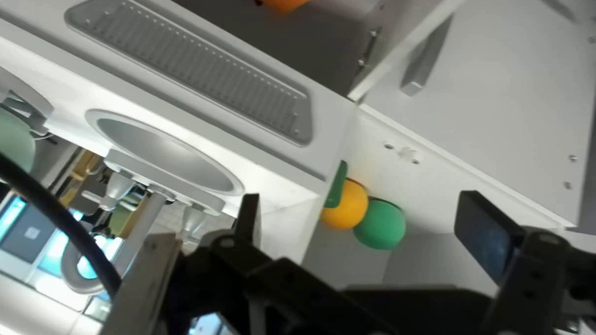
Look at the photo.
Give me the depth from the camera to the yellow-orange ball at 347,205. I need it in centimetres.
Estimated at 44.7 centimetres.
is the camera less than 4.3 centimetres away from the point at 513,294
no
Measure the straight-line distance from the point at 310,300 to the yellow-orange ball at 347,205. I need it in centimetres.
It comes to 36.9 centimetres.
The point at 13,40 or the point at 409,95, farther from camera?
Probably the point at 409,95.
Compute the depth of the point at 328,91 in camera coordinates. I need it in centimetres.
Estimated at 29.4 centimetres.
